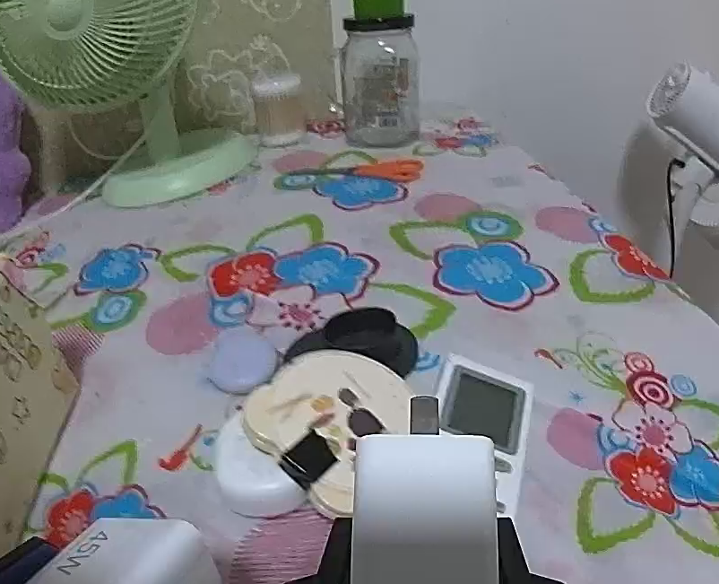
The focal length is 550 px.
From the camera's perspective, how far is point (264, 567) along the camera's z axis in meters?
0.20

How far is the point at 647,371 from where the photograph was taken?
0.873 ft

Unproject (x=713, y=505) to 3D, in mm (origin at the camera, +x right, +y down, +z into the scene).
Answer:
(154, 88, 192)

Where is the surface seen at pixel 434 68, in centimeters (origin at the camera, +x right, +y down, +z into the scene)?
(8.9, -29.5, 67.8)

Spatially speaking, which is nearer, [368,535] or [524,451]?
[368,535]

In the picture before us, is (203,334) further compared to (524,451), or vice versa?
(203,334)

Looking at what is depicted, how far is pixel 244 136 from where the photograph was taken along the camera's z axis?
59.0cm

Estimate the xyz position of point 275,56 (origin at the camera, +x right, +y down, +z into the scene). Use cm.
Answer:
(-10.6, -29.0, 62.9)

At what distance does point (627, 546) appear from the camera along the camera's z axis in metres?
0.18

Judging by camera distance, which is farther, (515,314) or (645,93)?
(645,93)

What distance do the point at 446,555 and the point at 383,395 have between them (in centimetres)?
16.1

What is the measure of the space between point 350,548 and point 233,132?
575mm

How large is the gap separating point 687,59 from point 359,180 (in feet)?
1.99

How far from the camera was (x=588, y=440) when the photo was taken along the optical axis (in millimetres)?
232

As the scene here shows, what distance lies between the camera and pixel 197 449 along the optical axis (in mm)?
251

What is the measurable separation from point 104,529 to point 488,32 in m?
0.70

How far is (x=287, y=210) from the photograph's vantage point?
1.508ft

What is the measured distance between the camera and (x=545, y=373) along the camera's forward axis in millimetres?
271

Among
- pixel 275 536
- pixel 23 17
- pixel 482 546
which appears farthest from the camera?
pixel 23 17

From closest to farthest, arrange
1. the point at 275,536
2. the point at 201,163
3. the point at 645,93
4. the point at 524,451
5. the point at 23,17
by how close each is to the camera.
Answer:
the point at 275,536
the point at 524,451
the point at 23,17
the point at 201,163
the point at 645,93

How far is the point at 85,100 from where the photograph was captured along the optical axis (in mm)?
439

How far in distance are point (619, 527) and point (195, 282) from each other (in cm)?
30.7

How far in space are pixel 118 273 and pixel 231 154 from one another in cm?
20.0
